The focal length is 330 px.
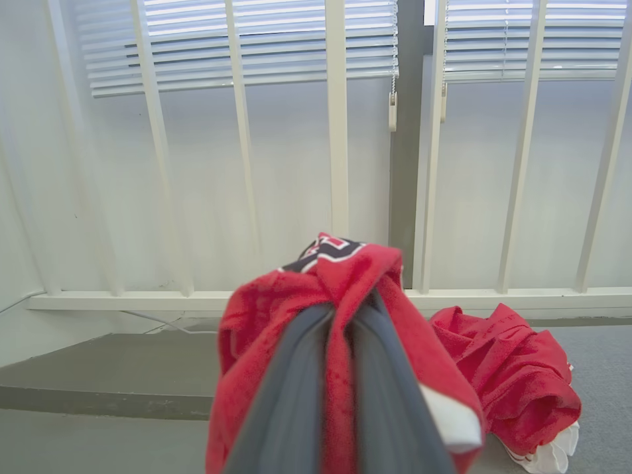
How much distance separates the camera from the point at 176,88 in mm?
744

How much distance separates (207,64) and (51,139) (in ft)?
1.58

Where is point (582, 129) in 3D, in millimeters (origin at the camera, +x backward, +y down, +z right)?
(-828, -289, 717)

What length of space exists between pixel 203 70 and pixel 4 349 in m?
0.92

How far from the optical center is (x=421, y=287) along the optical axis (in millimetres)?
780

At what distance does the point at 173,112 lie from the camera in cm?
95.5

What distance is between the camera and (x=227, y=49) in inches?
28.03

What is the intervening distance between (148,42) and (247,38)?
0.20m

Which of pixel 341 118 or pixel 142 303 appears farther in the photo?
pixel 142 303

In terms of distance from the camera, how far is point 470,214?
0.94 meters

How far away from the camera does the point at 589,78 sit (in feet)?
2.21

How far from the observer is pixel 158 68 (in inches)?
28.94

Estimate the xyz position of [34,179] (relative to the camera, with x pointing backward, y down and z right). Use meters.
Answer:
(-0.838, -0.147, -0.726)

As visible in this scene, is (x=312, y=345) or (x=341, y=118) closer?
(x=312, y=345)

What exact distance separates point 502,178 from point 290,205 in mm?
620

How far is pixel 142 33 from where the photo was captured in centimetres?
67.2

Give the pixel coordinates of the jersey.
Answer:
(255, 343)
